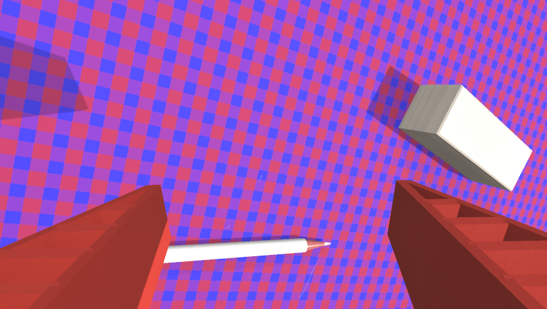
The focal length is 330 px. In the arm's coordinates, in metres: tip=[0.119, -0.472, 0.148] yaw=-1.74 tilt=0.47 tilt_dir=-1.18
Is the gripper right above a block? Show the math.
Block: pixel (466, 135)
Going straight down, the gripper lands at: (214, 156)
Gap right in the picture ≈ 0.125 m
Gap up in the picture ≈ 0.004 m
Picture right, in the arm's axes = (cos(yaw), sin(yaw)) = (cos(-1.74), sin(-1.74)) = (-0.168, -0.986)
Picture up, in the arm's axes = (-sin(yaw), cos(yaw)) = (0.986, -0.168)
Move = gap right × picture right + gap up × picture up = 0.125 × (-0.168, -0.986) + 0.004 × (0.986, -0.168) = (-0.017, -0.124) m
New position = tip + move = (0.119, -0.472) + (-0.017, -0.124) = (0.102, -0.596) m
Length of the move = √((-0.017)² + (-0.124)²) = 0.125 m
Lined up (within 0.02 m)? 0.125 ≥ 0.02, so no
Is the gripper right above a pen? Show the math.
Pen: pixel (239, 249)
Going straight down, the gripper lands at: (214, 156)
Gap right in the picture ≈ 0.007 m
Gap up in the picture ≈ -0.043 m
Picture right, in the arm's axes = (cos(yaw), sin(yaw)) = (cos(-1.74), sin(-1.74)) = (-0.168, -0.986)
Picture up, in the arm's axes = (-sin(yaw), cos(yaw)) = (0.986, -0.168)
Move = gap right × picture right + gap up × picture up = 0.007 × (-0.168, -0.986) + (-0.043) × (0.986, -0.168) = (-0.044, 0.000) m
New position = tip + move = (0.119, -0.472) + (-0.044, 0.000) = (0.075, -0.472) m
Length of the move = √((-0.044)² + 0.000²) = 0.044 m
Lined up (within 0.02 m)? 0.044 ≥ 0.02, so no
